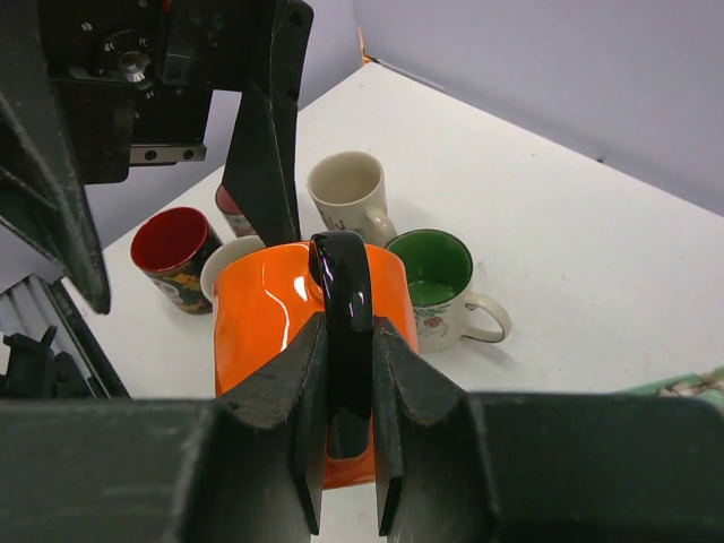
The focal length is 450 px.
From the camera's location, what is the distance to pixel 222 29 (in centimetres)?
19.6

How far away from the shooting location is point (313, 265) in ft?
0.507

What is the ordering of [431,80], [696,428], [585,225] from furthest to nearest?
[431,80] > [585,225] > [696,428]

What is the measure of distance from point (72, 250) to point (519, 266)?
525 mm

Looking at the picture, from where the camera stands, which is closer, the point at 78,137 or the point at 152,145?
the point at 78,137

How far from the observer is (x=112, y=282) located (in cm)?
68.8

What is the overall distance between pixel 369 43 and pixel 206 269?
647 millimetres

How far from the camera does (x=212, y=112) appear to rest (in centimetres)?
77.7

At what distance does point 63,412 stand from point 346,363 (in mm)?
100

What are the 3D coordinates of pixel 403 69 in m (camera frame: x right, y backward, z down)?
(0.086, -0.875, -0.396)

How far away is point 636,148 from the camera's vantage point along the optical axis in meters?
0.620

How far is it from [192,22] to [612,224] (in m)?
0.576

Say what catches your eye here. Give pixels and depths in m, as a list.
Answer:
- handle (344, 296): 0.135 m

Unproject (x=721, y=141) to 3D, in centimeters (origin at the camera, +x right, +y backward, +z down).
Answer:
(43.7, -53.2, -15.5)

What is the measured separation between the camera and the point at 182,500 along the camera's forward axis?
31 mm

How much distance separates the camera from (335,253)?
14.1 cm

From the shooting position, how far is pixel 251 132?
0.702 ft

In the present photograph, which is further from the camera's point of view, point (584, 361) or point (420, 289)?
point (420, 289)
